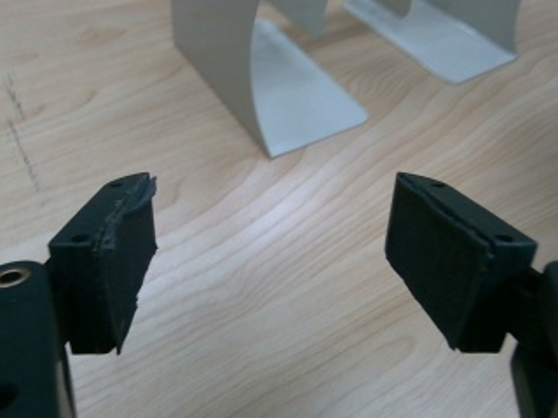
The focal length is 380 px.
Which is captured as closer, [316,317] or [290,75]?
[316,317]

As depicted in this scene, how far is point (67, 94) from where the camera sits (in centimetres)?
23.5

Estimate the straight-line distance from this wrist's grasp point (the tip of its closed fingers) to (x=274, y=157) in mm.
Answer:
126

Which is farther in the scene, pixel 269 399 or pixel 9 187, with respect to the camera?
pixel 9 187

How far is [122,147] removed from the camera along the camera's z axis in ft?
0.713

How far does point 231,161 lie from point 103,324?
0.160m

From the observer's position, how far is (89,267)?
2.70 inches

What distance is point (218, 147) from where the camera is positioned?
0.229m

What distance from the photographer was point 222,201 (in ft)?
0.678

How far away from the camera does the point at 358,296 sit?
18.6 centimetres

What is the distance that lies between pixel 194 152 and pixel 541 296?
0.614 ft

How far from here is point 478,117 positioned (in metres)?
0.286

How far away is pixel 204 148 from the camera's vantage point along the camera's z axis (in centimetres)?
22.6

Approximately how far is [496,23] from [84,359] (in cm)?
39.5

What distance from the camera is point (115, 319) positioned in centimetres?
7.4

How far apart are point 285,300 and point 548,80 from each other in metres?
0.305

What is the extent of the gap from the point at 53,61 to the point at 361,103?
0.722ft

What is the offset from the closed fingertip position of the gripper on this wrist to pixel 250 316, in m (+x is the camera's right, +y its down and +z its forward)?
(-0.009, 0.053, 0.064)

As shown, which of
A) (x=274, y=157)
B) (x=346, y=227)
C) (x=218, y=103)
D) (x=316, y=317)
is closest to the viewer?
(x=316, y=317)

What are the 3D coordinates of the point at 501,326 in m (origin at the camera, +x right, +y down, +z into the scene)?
(0.045, 0.024, 0.080)

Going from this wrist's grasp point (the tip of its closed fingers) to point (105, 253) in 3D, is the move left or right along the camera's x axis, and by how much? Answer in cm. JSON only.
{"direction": "left", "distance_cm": 2.8}

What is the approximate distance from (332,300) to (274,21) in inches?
9.82

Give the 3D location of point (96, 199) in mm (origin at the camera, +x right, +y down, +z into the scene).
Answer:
(-43, -2, 86)

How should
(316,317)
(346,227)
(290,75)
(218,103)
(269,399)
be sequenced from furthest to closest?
(290,75) → (218,103) → (346,227) → (316,317) → (269,399)

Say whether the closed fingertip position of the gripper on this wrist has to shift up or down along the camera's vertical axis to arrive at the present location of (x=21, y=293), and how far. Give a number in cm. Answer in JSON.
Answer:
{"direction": "down", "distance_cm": 1.9}

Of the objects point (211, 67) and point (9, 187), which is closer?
point (9, 187)

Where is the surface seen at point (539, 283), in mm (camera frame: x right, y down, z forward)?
(48, 14, 74)
